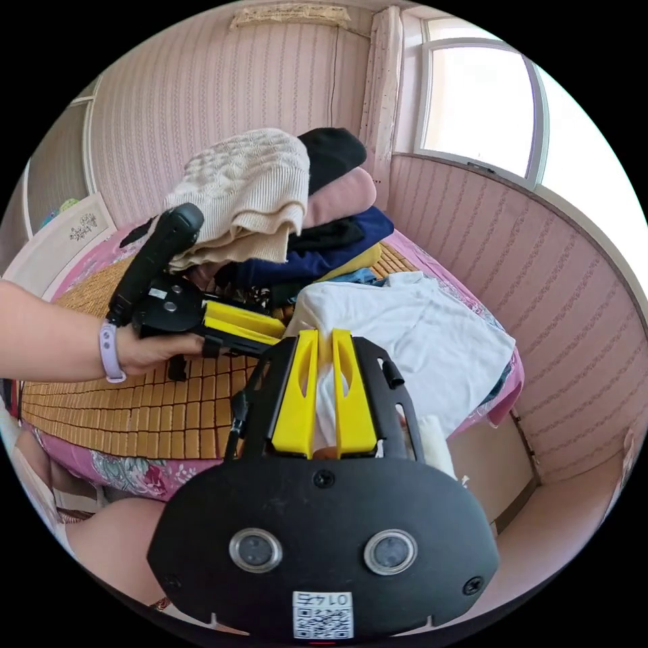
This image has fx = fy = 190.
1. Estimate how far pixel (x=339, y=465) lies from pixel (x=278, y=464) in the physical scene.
Looks like 0.7 in.
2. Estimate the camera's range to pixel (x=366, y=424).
2.5 in.
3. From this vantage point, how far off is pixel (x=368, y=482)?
It's about 1.7 in away.
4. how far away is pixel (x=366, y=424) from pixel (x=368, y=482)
roughly 0.9 in
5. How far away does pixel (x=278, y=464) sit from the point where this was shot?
Pixel (x=278, y=464) sits about 1.8 in away.
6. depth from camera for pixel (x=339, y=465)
That's 1.8 in.
